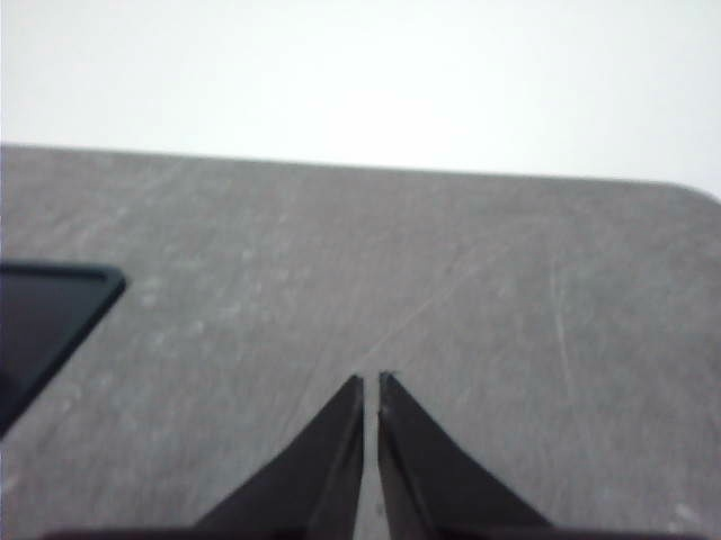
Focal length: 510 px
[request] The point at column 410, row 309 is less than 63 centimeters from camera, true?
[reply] yes
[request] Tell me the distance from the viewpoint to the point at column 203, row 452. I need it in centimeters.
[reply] Looks like 27.5 centimeters.
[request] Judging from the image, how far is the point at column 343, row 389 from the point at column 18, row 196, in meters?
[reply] I'd say 0.594 meters.
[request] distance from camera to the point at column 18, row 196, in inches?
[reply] The point at column 18, row 196 sits about 22.1 inches away.
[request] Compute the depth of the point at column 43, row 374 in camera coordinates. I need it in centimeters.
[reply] Its depth is about 31.1 centimeters.
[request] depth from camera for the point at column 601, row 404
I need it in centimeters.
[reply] Around 32.5 centimeters.
